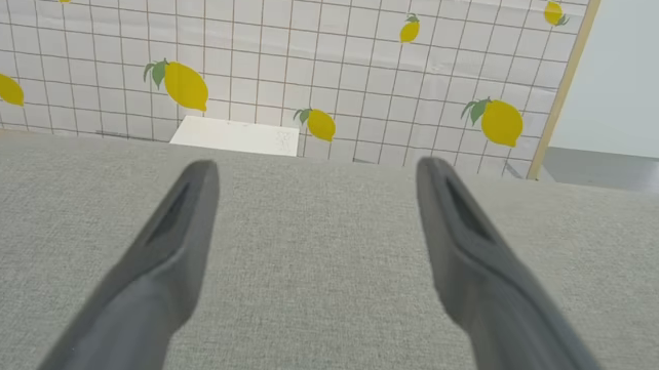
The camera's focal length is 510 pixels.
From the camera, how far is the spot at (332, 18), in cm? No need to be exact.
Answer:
82
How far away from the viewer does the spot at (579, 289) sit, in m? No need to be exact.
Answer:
0.32
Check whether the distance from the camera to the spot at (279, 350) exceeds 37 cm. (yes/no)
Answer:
no
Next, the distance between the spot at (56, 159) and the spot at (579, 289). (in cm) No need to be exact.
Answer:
38
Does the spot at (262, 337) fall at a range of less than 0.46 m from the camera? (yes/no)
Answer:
yes
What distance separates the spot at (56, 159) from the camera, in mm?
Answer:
382
